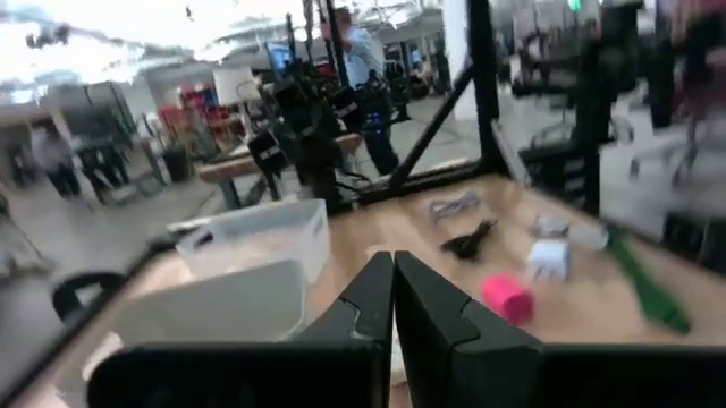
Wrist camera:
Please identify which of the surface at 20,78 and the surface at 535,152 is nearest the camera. the surface at 535,152
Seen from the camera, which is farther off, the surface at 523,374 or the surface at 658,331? the surface at 658,331
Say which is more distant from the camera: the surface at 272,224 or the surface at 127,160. the surface at 127,160
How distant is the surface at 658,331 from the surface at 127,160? 4.981m
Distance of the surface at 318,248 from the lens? 0.528m
